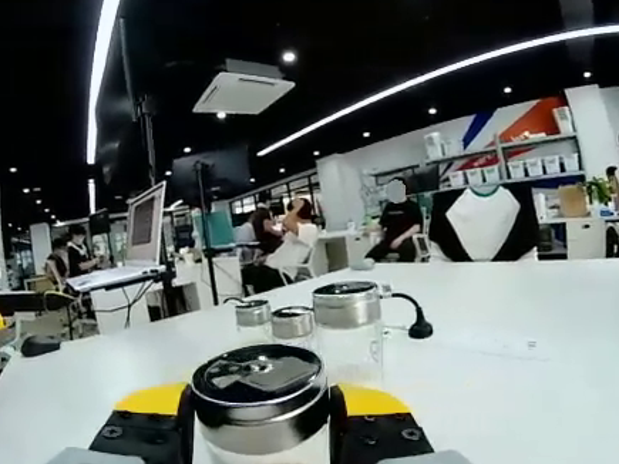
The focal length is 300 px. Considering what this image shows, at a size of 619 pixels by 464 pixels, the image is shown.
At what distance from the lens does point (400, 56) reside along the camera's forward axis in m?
3.21

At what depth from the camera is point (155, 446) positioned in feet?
0.18

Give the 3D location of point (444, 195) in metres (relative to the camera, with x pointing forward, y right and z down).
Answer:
(1.174, 0.576, -0.158)

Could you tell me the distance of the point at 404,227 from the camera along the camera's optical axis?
324.2 centimetres

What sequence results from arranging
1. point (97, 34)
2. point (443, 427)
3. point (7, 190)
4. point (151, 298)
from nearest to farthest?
point (443, 427), point (97, 34), point (151, 298), point (7, 190)

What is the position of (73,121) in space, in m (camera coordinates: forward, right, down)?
(2.706, -2.870, -1.480)

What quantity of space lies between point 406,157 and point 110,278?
563.3 centimetres

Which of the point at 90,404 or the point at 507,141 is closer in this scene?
the point at 90,404

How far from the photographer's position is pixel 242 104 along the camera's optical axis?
3326mm

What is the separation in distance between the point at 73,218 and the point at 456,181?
718.7 centimetres

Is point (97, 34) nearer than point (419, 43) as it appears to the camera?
Yes

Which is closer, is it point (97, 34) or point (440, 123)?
point (97, 34)

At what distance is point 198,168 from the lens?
76.94 inches

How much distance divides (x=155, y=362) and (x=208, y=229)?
1610mm

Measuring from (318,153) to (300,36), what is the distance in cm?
343.1

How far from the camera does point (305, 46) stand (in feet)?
9.28

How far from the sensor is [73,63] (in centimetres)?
181.9

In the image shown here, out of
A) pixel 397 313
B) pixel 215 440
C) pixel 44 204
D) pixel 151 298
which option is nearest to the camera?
pixel 215 440

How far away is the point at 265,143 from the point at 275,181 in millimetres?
1011

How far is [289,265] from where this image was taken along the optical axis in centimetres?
251.8

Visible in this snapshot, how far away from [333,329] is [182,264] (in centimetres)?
212.5

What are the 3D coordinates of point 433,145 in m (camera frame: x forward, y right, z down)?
(4.844, 2.222, -1.522)

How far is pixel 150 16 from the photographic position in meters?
1.73
